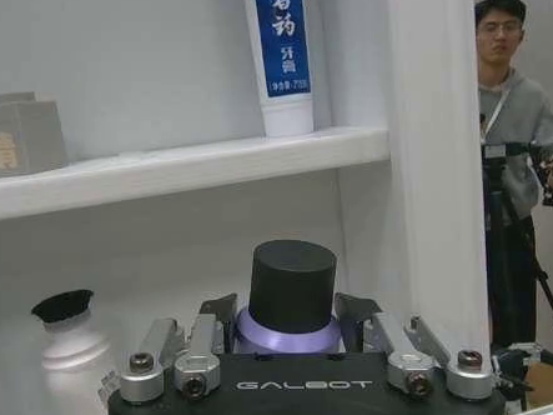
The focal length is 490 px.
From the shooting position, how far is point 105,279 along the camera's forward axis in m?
0.347

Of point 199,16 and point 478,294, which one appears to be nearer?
point 478,294

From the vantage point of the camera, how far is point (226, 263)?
1.214 ft

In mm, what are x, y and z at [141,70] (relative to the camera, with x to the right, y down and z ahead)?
(-94, -95, 338)

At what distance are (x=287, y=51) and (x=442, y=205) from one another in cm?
13.5

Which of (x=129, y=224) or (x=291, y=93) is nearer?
(x=291, y=93)

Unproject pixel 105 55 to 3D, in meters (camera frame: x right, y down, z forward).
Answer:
(-0.117, -0.103, 0.329)

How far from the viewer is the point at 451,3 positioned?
273 mm

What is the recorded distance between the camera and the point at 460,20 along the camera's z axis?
0.276 m

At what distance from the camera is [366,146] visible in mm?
289

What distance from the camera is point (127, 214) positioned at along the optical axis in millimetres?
345

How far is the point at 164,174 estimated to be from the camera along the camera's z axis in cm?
26.0

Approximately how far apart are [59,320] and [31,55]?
0.565 feet

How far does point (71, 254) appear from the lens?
33.8cm

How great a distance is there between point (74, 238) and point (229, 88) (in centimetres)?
15.2

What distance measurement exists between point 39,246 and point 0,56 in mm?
128
